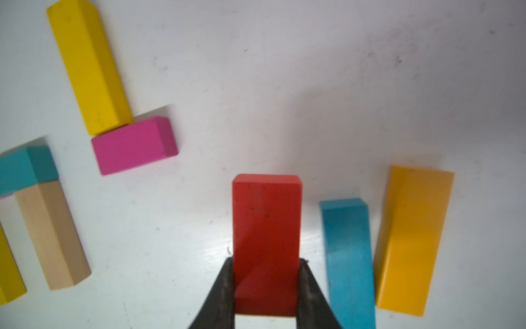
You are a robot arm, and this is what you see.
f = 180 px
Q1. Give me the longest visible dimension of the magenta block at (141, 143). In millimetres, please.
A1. It measures roughly 61 mm.

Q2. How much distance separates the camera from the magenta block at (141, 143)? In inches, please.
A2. It's about 5.3 in away.

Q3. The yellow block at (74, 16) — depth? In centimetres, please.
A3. Roughly 13.2 cm.

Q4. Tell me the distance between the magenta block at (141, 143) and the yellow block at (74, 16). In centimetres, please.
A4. Looks like 9.7 cm.

